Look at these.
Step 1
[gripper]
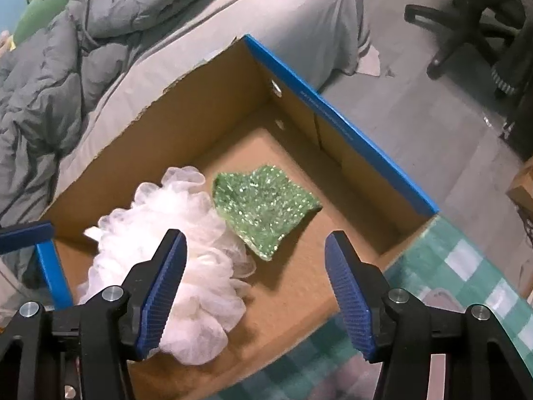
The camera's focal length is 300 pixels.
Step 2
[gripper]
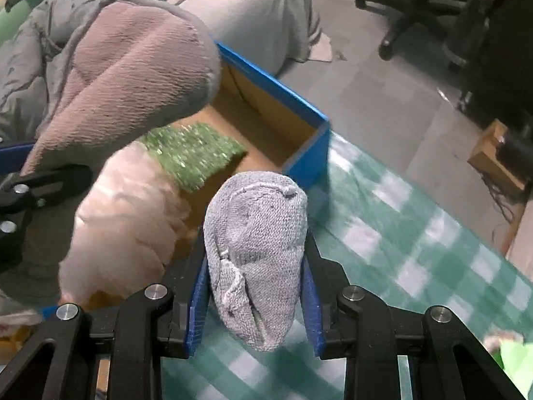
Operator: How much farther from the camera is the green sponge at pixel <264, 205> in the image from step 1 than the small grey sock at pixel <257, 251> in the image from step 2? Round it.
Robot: 17 centimetres
